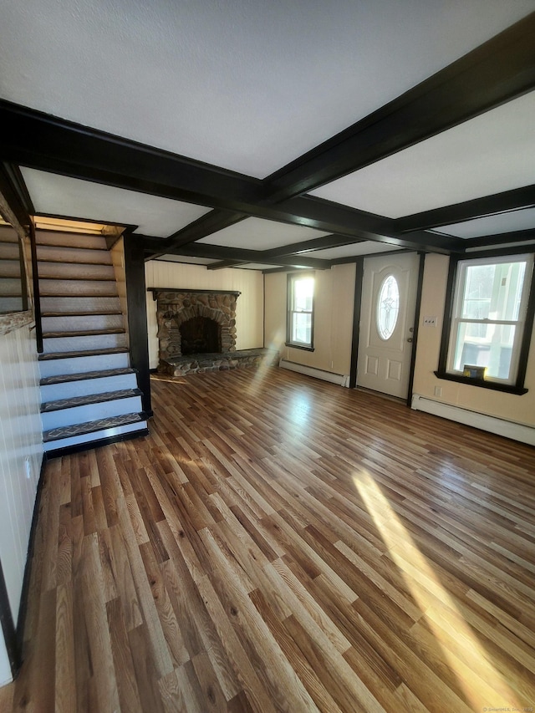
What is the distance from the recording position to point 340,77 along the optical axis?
3.13 ft

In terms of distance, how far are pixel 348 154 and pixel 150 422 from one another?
11.1 feet

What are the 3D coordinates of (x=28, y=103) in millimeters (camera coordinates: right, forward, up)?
(-919, 1117, 972)

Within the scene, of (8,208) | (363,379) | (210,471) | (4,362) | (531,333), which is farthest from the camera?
(363,379)

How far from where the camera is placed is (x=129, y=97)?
1068 millimetres

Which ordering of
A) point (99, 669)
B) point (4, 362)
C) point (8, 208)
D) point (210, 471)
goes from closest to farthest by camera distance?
point (99, 669) → point (4, 362) → point (8, 208) → point (210, 471)

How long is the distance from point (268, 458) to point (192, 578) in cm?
132

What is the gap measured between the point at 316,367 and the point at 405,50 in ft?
16.8

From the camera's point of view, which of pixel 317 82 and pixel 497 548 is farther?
pixel 497 548

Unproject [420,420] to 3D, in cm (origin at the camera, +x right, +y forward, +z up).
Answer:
(201, 382, -83)

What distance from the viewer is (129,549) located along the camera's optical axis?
1.77 metres

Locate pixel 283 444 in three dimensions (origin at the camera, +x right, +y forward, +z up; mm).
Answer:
(175, 3117, -940)

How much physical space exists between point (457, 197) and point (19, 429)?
3.30 metres

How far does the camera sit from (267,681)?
117 cm

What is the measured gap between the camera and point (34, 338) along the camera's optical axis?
2.90 meters

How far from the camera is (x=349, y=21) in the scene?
2.53 feet

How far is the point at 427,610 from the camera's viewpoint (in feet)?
4.82

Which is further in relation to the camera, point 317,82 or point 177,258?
point 177,258

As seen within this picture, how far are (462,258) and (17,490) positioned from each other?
466 centimetres

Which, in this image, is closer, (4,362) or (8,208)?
(4,362)

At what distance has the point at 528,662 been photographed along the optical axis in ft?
4.14

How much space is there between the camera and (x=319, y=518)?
2059 mm

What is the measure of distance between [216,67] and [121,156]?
2.24ft
